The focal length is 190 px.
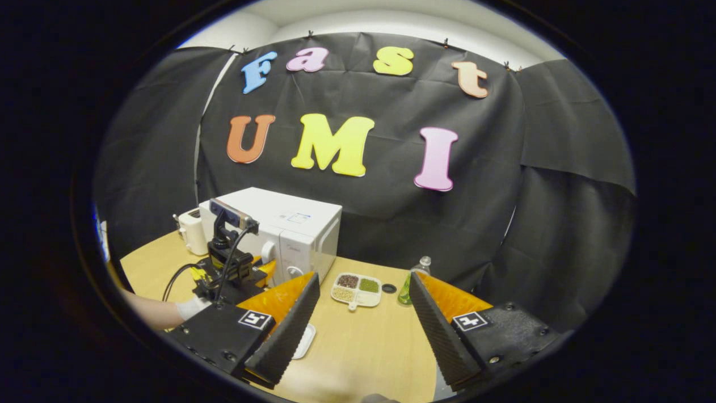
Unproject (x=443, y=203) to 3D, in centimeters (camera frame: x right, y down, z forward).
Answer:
(36.3, 0.8, 70.6)

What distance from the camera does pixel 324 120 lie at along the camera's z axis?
0.737m

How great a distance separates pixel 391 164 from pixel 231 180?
0.826 m

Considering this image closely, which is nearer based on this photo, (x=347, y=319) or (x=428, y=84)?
(x=347, y=319)

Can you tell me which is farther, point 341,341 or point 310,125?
point 310,125

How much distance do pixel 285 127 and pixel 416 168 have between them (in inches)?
25.40

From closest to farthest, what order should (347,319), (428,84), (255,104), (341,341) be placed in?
(341,341)
(347,319)
(428,84)
(255,104)

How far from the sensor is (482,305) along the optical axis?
0.243 feet

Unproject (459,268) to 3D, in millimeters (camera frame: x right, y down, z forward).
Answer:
(512, 378, 744)

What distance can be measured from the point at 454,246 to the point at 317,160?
77.4 cm

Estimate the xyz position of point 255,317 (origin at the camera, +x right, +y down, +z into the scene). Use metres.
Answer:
(-0.053, 0.066, 0.061)

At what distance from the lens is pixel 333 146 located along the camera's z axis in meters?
0.758

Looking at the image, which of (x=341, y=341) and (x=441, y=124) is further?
(x=441, y=124)

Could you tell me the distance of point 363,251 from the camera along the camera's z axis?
2.721 feet

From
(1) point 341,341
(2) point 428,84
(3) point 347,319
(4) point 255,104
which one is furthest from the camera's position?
(4) point 255,104

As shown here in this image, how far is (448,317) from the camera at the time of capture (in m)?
0.071

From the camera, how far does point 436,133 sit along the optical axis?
0.657 m

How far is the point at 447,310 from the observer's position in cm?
7.9

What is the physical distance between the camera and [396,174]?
72.9 cm

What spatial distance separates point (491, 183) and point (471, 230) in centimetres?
26.0

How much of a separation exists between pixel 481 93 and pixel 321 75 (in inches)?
30.69

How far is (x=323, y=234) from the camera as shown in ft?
1.551

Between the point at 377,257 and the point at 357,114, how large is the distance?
754 millimetres
